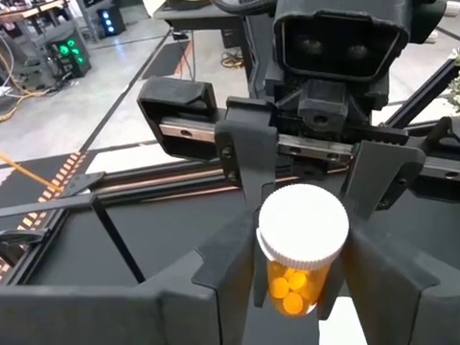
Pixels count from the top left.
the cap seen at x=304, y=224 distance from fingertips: 1.9 cm
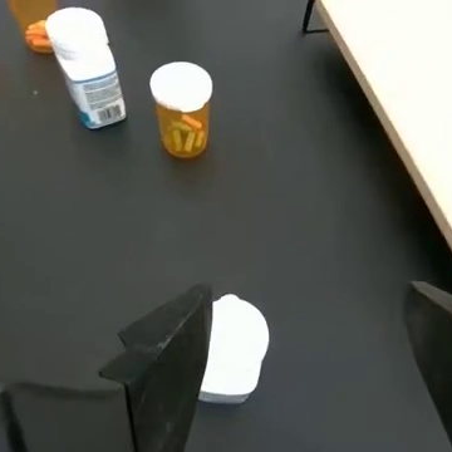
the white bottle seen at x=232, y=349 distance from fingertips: 10.5 cm
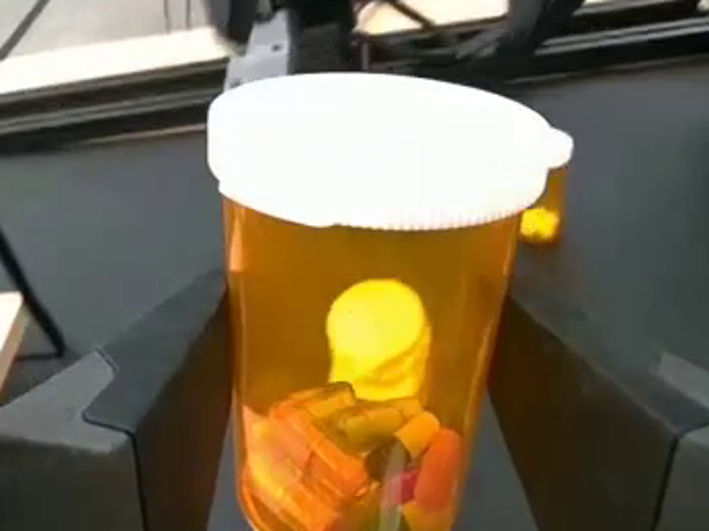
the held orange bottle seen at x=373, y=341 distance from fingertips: 2.9 cm
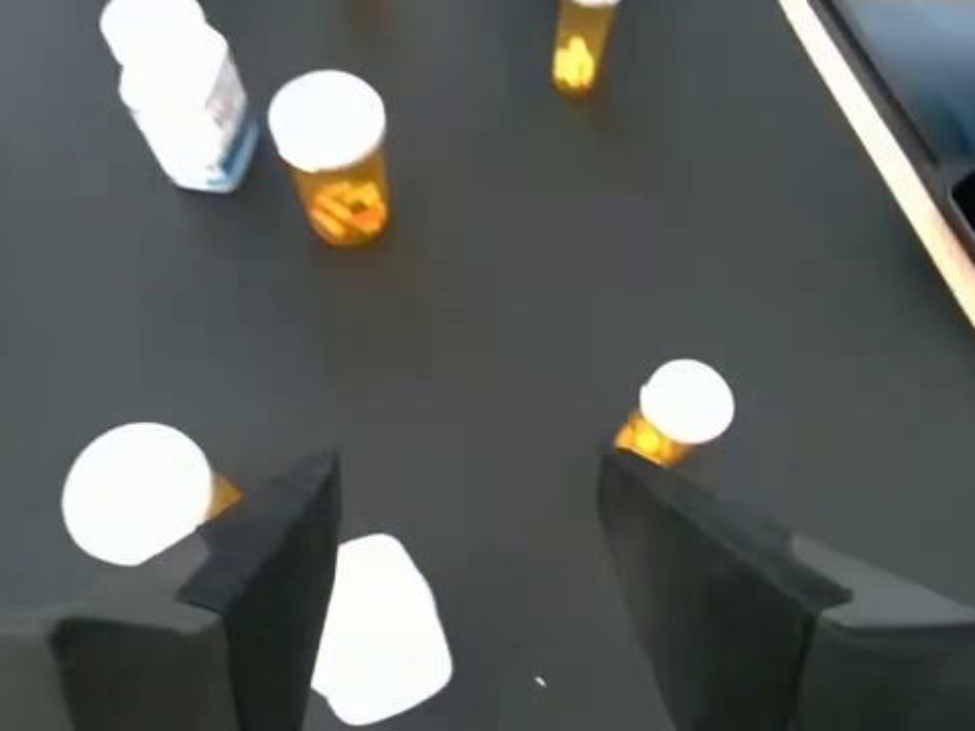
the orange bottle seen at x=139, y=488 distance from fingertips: 13.9 cm
